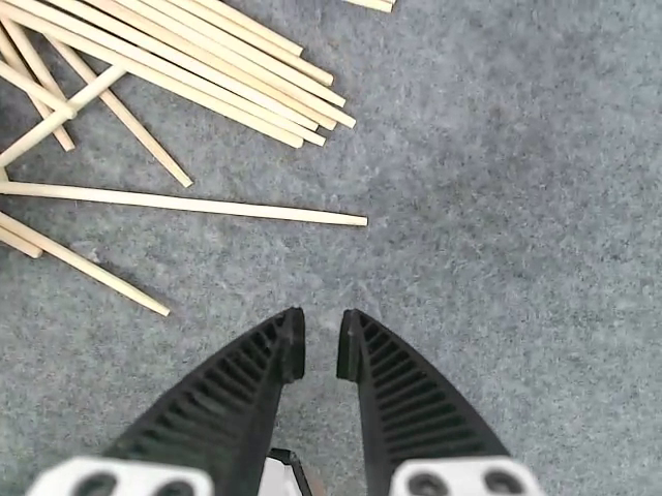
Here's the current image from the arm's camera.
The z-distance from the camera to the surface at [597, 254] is 26 cm.
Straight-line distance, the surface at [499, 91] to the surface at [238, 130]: 13 cm.
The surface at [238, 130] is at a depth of 23 cm.
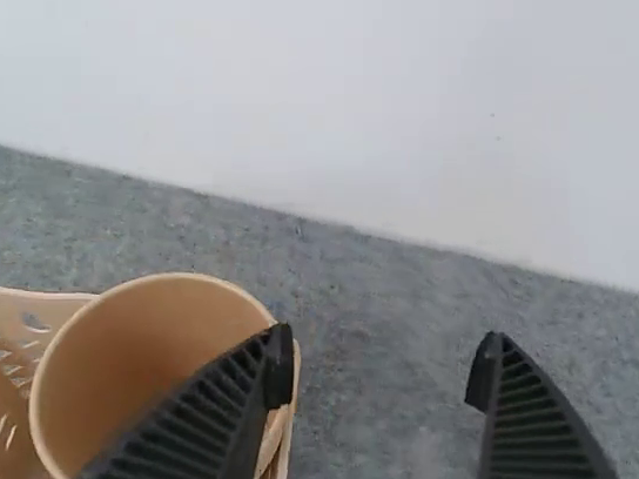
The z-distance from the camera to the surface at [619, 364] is 40 cm.
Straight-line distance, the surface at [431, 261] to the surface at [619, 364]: 16 cm.
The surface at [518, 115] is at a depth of 34 cm.
